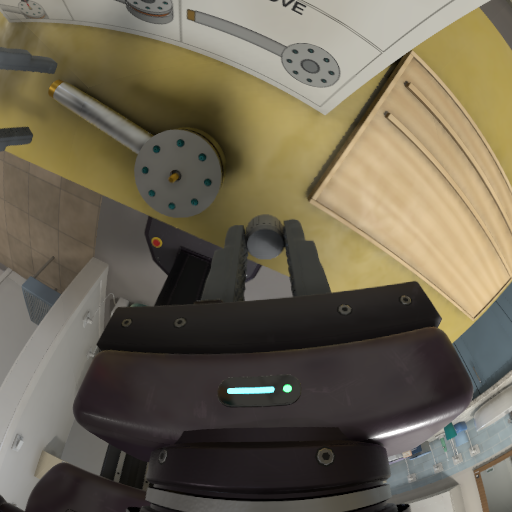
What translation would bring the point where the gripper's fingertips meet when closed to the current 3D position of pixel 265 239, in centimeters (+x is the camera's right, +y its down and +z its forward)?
(0.0, 0.3, -1.3)

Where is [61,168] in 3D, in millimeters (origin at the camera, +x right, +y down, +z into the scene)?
(-229, -103, 218)

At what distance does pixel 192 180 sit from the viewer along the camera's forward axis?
20.0cm

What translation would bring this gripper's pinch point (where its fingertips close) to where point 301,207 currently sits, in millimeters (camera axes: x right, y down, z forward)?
(40, -36, 83)

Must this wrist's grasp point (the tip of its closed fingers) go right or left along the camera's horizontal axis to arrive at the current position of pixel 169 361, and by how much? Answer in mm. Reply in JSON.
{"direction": "left", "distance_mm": 29}

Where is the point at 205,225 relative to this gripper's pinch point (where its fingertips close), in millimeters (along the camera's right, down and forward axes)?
(-60, -19, 96)

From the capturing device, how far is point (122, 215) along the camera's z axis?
1182 millimetres

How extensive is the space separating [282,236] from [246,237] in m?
0.022

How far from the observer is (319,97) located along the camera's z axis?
16.9 centimetres

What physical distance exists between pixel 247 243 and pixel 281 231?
0.022 metres

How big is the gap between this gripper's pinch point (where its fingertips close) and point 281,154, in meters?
0.099

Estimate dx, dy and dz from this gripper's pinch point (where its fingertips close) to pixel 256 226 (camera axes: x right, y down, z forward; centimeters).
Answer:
(-0.6, -0.4, -1.5)

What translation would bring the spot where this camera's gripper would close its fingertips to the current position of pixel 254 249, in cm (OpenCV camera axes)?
(-0.7, 0.9, -0.9)

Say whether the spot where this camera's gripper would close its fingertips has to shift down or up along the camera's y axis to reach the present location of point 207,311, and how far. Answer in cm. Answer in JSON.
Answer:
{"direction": "down", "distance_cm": 3.1}

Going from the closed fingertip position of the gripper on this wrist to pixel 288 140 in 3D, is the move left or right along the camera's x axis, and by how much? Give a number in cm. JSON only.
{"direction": "right", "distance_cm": 2.4}

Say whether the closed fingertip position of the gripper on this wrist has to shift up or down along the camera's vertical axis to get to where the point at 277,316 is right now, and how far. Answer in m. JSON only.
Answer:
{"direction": "down", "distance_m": 0.031}

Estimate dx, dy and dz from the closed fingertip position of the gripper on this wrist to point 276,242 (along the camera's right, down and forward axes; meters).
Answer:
(0.006, 0.005, -0.012)

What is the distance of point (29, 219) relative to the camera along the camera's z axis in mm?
1180

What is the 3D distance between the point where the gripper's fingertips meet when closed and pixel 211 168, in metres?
0.079

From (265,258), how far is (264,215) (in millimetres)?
28
